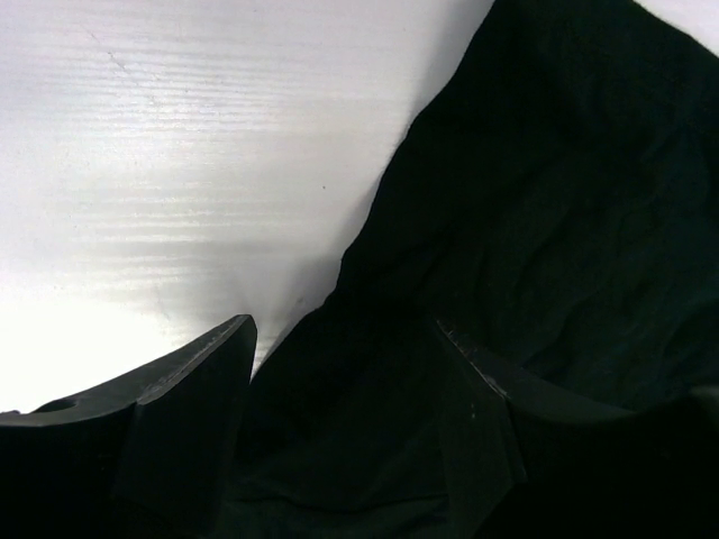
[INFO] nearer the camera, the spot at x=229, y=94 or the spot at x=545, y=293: the spot at x=229, y=94
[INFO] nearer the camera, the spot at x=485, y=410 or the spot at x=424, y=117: the spot at x=485, y=410
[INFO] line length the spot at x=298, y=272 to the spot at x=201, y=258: 1.3 inches
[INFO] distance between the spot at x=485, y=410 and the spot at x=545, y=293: 3.7 inches
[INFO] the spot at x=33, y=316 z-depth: 5.6 inches
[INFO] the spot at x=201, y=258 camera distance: 5.7 inches
